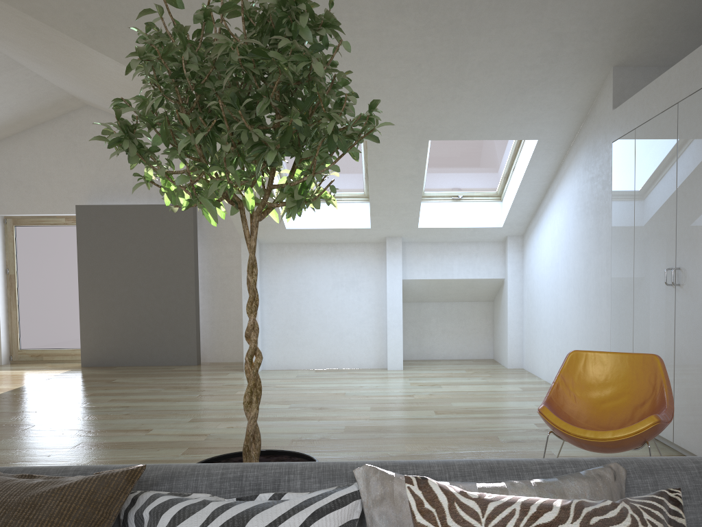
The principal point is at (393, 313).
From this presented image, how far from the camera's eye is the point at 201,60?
5.91ft

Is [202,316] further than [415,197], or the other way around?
[202,316]

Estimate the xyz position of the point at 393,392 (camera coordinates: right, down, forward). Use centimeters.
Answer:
(1, 81, 625)

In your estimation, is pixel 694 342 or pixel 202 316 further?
pixel 202 316

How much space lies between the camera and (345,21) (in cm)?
441

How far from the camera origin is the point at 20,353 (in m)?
8.97

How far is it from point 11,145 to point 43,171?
58 cm

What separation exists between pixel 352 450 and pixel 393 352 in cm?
379

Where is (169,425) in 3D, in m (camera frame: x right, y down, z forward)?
(-1.80, 0.90, 4.91)

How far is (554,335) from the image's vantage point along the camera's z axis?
258 inches

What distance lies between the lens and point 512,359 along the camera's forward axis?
7.91m

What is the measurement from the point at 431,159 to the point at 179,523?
604cm

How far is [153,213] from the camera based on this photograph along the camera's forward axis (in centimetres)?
841

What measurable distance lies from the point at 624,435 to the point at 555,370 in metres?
3.66

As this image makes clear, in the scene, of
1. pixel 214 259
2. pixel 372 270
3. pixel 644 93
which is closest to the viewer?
pixel 644 93

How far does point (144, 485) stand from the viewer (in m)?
1.44

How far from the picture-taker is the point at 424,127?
5634mm

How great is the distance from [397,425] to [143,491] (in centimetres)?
348

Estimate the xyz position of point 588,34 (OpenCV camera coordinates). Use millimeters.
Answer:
(1468, -2097, 4570)

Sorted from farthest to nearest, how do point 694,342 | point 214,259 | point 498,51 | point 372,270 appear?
1. point 214,259
2. point 372,270
3. point 498,51
4. point 694,342

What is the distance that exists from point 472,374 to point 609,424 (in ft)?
13.5

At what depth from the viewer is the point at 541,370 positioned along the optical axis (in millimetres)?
7052

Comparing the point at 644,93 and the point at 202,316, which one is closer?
the point at 644,93
